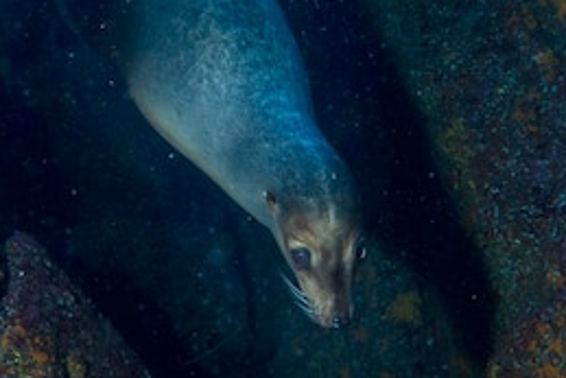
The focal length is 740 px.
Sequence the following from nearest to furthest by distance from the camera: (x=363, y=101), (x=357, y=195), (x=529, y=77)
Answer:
(x=357, y=195), (x=529, y=77), (x=363, y=101)

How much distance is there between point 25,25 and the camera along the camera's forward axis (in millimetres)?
5194

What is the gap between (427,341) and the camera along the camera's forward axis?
4503 millimetres

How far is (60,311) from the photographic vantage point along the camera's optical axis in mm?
3353

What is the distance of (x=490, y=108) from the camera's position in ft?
12.7

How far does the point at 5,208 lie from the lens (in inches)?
164

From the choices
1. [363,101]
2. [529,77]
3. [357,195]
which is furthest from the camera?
[363,101]

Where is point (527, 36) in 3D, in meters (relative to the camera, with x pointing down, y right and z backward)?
(-0.79, 1.24, -3.81)

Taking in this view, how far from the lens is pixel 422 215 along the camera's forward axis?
14.5 ft

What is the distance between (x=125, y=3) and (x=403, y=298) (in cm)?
242

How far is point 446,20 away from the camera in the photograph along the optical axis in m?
4.20

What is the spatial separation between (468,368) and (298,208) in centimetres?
185

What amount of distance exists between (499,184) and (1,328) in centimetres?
244

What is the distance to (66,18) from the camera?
4580mm

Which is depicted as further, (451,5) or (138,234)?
(138,234)

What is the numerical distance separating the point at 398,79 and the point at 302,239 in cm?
168

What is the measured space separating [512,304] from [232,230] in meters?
2.24

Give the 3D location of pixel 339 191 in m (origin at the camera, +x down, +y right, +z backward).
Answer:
(0.00, 0.23, -3.06)

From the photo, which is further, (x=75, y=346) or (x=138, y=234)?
(x=138, y=234)

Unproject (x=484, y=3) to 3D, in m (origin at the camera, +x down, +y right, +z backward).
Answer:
(-1.02, 1.09, -4.04)

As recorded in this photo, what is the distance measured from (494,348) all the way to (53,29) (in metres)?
3.67

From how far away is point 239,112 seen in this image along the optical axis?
3.54m
